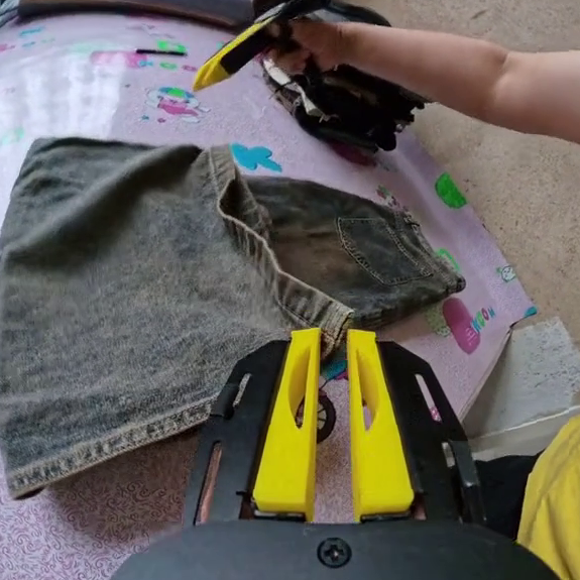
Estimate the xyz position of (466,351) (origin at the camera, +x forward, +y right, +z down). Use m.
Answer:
(0.525, 0.381, 0.126)

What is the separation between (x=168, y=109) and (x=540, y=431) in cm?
139.5

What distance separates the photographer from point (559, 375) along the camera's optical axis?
2.053 feet

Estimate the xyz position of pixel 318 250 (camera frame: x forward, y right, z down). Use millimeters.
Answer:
(448, 43, -63)

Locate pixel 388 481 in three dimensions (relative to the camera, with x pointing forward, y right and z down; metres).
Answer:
(0.057, 0.023, 0.048)

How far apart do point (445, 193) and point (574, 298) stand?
57.2 cm

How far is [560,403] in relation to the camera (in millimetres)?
618

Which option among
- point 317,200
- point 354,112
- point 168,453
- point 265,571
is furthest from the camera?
point 354,112

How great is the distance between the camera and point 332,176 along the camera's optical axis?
0.643m

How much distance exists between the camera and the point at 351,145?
0.816 m

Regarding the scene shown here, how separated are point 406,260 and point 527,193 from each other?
1.940 feet

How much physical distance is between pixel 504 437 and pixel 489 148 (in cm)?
105.6

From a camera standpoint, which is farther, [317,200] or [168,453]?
[317,200]

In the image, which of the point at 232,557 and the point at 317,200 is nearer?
the point at 232,557

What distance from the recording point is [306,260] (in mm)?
424

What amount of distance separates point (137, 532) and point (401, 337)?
0.443 meters

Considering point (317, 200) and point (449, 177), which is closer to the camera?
point (317, 200)

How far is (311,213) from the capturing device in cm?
48.7

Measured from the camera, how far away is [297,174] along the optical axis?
57.0 cm

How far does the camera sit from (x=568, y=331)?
60.5cm

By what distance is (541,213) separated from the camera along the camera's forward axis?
2.124 feet

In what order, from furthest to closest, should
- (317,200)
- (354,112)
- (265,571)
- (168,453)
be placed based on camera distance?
(354,112)
(317,200)
(168,453)
(265,571)

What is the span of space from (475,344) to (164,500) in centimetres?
66.6
